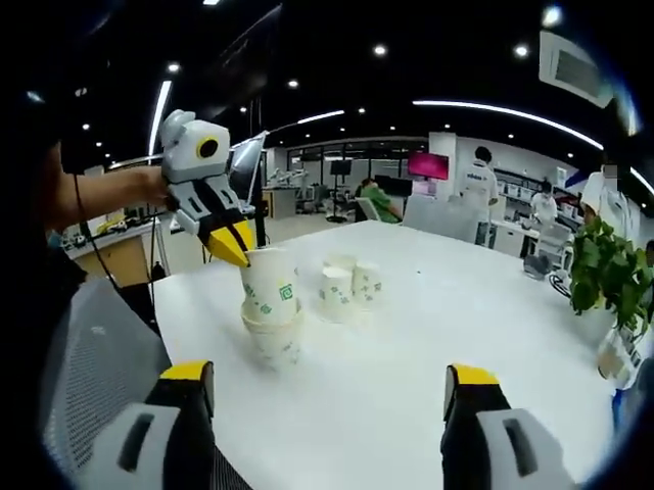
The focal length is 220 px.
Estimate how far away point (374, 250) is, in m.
0.757
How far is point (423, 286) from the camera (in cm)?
50.9
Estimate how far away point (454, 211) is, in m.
1.011
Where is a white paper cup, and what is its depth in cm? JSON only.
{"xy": [366, 281], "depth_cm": 39.5}
